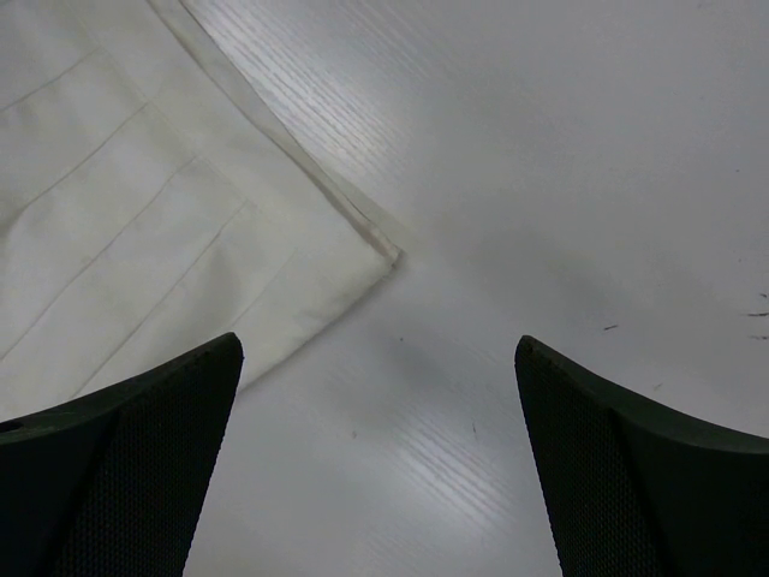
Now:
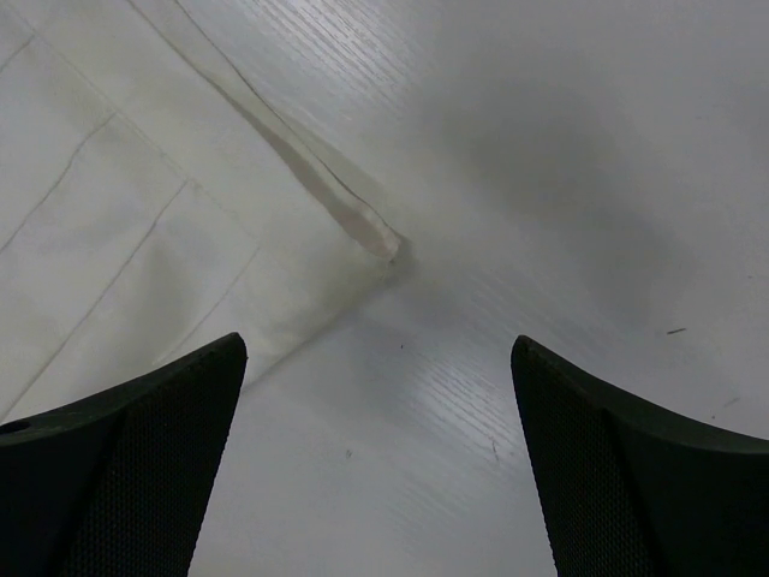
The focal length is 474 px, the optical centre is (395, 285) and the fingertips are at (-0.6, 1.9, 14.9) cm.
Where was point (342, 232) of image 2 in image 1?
[360, 239]
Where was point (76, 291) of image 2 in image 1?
[154, 283]
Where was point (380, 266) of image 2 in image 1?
[387, 265]
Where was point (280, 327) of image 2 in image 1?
[307, 314]
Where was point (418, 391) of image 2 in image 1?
[414, 378]
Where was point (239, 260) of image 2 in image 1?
[280, 261]
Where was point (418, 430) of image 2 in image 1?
[412, 416]
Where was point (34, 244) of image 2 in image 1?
[126, 248]
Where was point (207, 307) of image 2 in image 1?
[252, 297]
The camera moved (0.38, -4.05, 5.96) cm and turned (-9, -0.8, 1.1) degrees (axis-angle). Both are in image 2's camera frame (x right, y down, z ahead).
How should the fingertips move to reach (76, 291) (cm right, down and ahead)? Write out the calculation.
Same point in image 1: (154, 283)
Lens distortion: small
With the camera's turn undone = (154, 283) rotated by (9, 0.8, -1.1) degrees = (159, 213)
Parallax in x = 159 − 76 = 83 px
Pixels from centre = 159 − 395 = -236 px
Depth = (focal length × move right − pixels from centre × move ahead) ÷ parallax = (474 × 0.38 − (-236) × 5.96) ÷ 83 = (180.12 − (-1406.56)) ÷ 83 = 1586.68 ÷ 83 = 19.1 cm
Right of the camera ≈ -13.0 cm
Down from the camera ≈ 0.3 cm
Offset = (right, down, depth) − fingertips = (-13.0, 0.3, 19.1) − (-0.6, 1.9, 14.9) = (-12.4, -1.6, 4.2) cm
Would closing now pinch that exact spot? no
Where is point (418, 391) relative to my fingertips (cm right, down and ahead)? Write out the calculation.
Same point in image 1: (414, 378)
Lens distortion: small
With the camera's turn undone = (414, 378) rotated by (9, 0.8, -1.1) degrees = (421, 302)
Parallax in y = 302 − 391 = -89 px
Pixels from centre = 302 − 285 = 17 px
Depth = (focal length × move down − pixels from centre × move ahead) ÷ parallax = (474 × (-4.05) − 17 × 5.96) ÷ (-89) = (-1919.7 − 101.32) ÷ (-89) = -2021.02 ÷ (-89) = 22.7 cm
Right of the camera = (x − centre x) × depth ÷ focal length = (418 − 395) × 22.7 ÷ 474 = 1.1 cm
Down from the camera = (y − centre y) × depth ÷ focal length = (391 − 285) × 22.7 ÷ 474 = 5.1 cm
Offset = (right, down, depth) − fingertips = (1.1, 5.1, 22.7) − (-0.6, 1.9, 14.9) = (1.7, 3.2, 7.8) cm
Would closing now pinch that exact spot? no
